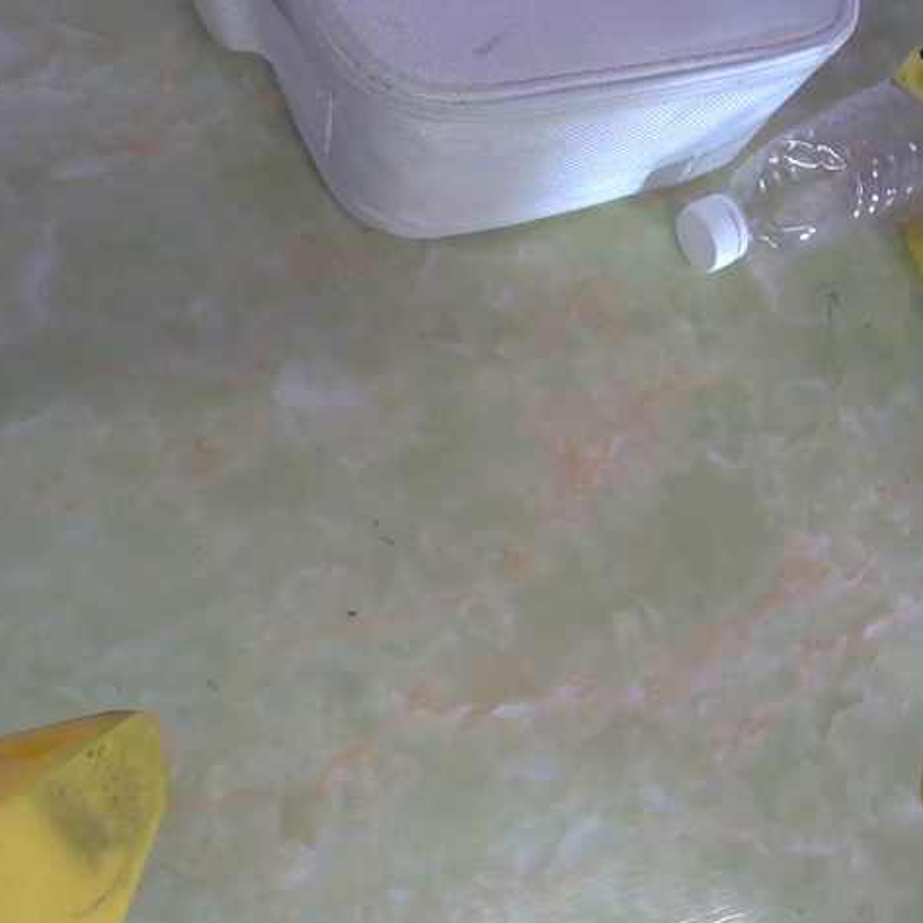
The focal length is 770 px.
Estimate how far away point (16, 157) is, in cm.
28.5
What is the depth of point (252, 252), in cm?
30.5
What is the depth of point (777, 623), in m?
0.34
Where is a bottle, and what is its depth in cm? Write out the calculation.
Pixel: (828, 172)
Opposite edges: (792, 131), (846, 224)
Span in the image = sqrt((846 - 792)**2 + (224 - 131)**2) = 108 px
Actual span ~ 5.5 cm
Distance from the camera = focal length * actual span / span in the image = 770 * 5.5 / 108 = 39.2 cm
